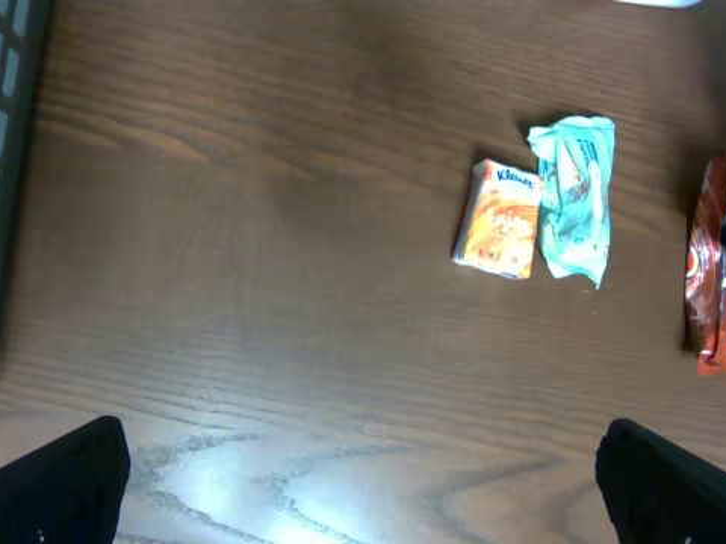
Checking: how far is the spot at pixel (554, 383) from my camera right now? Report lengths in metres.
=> approximately 0.367 m
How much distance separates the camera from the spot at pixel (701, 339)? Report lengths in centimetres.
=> approximately 37.5 cm
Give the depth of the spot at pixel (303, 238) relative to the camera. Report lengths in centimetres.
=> approximately 34.6 cm
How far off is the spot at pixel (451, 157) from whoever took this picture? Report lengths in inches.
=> approximately 14.4 in
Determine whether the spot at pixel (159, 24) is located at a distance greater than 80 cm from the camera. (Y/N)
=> N
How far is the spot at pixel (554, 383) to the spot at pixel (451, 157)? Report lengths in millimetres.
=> approximately 185 mm
